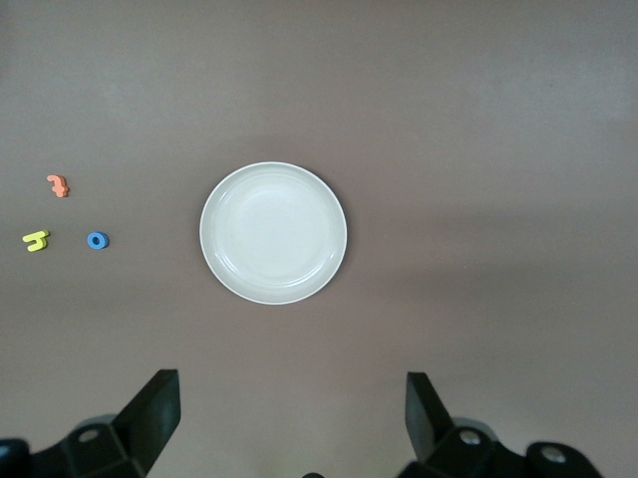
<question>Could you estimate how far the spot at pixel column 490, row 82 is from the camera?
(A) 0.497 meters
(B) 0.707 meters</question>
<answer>A</answer>
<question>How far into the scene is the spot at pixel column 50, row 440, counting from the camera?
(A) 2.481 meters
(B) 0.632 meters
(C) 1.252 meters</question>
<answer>B</answer>
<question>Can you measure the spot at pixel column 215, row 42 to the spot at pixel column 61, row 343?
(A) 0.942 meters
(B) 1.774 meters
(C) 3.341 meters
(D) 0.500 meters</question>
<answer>D</answer>
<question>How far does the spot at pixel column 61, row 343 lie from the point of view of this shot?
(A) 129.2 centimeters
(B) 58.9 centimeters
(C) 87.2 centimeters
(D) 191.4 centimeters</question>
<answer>B</answer>
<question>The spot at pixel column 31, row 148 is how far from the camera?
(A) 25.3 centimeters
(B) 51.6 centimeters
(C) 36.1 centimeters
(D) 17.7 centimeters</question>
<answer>B</answer>
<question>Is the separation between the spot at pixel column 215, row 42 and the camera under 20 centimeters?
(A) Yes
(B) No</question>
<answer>B</answer>
